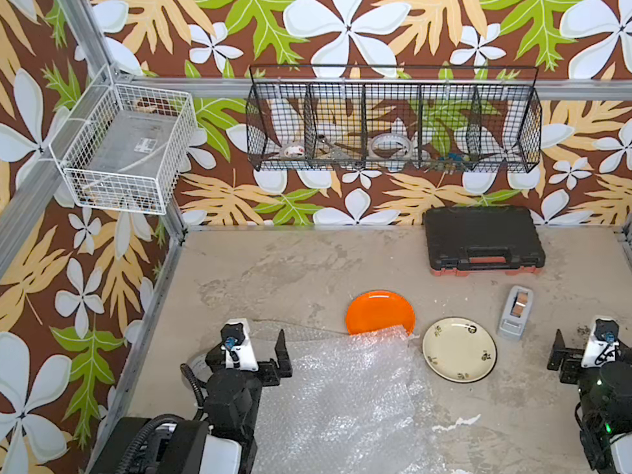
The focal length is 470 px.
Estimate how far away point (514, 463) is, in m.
0.861
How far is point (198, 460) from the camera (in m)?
0.506
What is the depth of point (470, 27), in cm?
87.1
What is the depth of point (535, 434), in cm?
90.1
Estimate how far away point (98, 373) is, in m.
0.927
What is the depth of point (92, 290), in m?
0.904
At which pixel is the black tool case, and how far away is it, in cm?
(460, 240), 117.6 cm
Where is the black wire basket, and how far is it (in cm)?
(310, 118), 98.2 cm
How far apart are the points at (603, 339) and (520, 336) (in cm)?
25.5
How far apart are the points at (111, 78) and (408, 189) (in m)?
0.663
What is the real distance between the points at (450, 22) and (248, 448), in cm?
80.4
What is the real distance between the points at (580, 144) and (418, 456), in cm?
76.5
